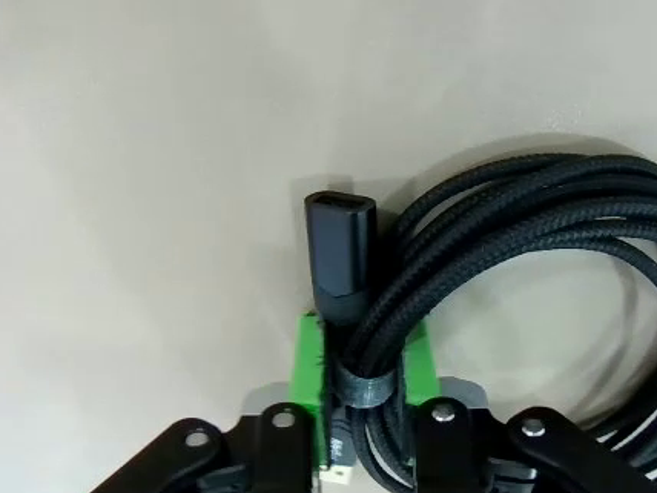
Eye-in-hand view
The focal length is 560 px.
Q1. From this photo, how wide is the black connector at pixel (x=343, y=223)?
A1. about 15mm

